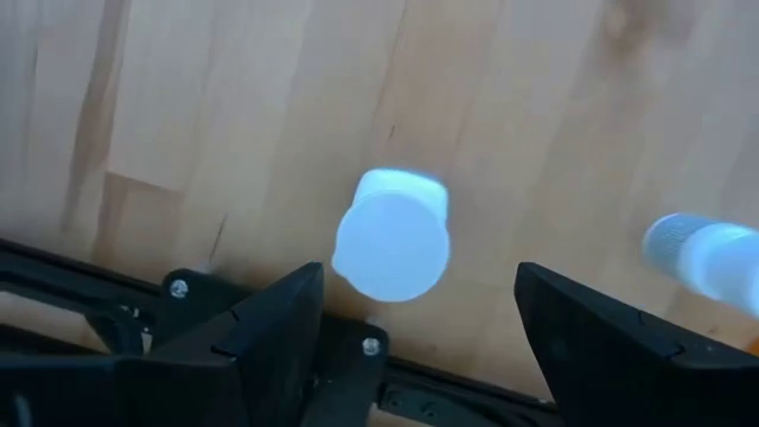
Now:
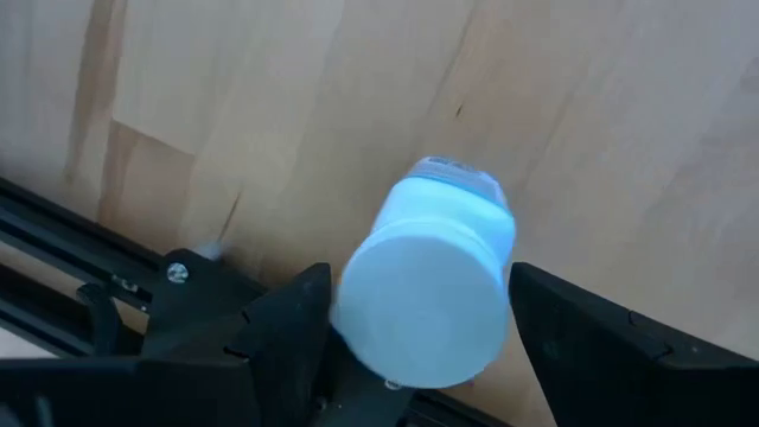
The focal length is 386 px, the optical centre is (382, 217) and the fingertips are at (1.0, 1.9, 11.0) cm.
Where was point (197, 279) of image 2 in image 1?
[197, 291]
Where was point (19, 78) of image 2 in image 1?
[18, 147]
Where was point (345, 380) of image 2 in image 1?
[332, 356]
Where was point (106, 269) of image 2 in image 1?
[108, 299]
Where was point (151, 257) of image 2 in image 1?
[148, 286]
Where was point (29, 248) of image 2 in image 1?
[30, 292]
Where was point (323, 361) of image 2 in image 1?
[316, 347]
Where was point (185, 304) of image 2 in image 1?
[185, 316]
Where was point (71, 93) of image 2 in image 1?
[68, 154]
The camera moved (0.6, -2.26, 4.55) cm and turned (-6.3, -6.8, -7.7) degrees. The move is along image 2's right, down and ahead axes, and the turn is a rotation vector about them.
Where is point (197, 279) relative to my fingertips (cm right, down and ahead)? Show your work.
In image 1: (197, 291)
Lens distortion: small
With the camera's turn undone = (197, 291) rotated by (6.3, 6.8, 7.7) degrees = (247, 224)
Disparity in y = 224 - 279 = -55 px
Pixels from centre = 224 - 217 = 7 px
Depth = (focal length * move down - pixels from centre * move ahead) / disparity = (386 * (-2.26) - 7 * 4.55) / (-55) = (-872.36 - 31.85) / (-55) = -904.21 / (-55) = 16.4 cm
Right of the camera = (x - centre x) * depth / focal length = (197 - 382) * 16.4 / 386 = -7.9 cm
Down from the camera = (y - centre y) * depth / focal length = (279 - 217) * 16.4 / 386 = 2.6 cm
From the fingertips = (right, down, depth) - fingertips = (-7.9, 2.6, 16.4) - (1.0, 1.9, 11.0) = (-8.9, 0.7, 5.4) cm
Between the fingers? no
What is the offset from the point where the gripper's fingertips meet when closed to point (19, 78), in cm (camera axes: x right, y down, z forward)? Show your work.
In image 1: (18, 147)
Lens distortion: small
With the camera's turn undone = (18, 147) rotated by (6.3, 6.8, 7.7) degrees = (101, 68)
Disparity in x = 101 - 19 = 82 px
Pixels from centre = 101 - 382 = -281 px
Depth = (focal length * move right - pixels from centre * move ahead) / disparity = (386 * 0.6 - (-281) * 4.55) / 82 = (231.6 - (-1278.55)) / 82 = 1510.15 / 82 = 18.4 cm
Right of the camera ≈ -17.5 cm
Down from the camera ≈ -6.7 cm
From the fingertips = (right, down, depth) - fingertips = (-17.5, -6.7, 18.4) - (1.0, 1.9, 11.0) = (-18.5, -8.6, 7.4) cm
Between the fingers? no
